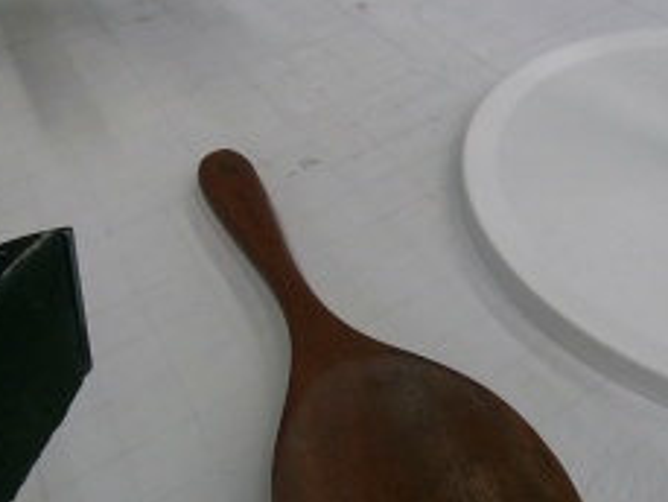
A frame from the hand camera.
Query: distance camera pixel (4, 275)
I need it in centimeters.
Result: It's about 7.5 centimeters away.
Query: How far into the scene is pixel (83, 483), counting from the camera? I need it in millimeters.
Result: About 187 millimeters.
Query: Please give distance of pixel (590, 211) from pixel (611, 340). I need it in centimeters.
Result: Roughly 5.7 centimeters.
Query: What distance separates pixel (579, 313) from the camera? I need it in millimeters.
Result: Looks like 199 millimeters.
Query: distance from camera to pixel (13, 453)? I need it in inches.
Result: That's 2.9 inches.
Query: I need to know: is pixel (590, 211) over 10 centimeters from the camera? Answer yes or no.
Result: Yes.
